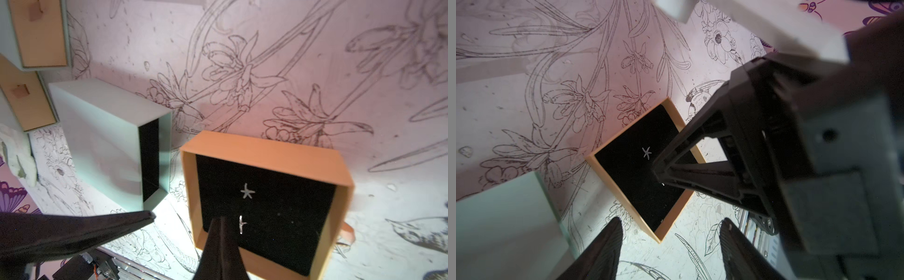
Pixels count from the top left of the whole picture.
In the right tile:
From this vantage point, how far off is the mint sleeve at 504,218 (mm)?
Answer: 78 millimeters
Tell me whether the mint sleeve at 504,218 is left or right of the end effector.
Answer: Left
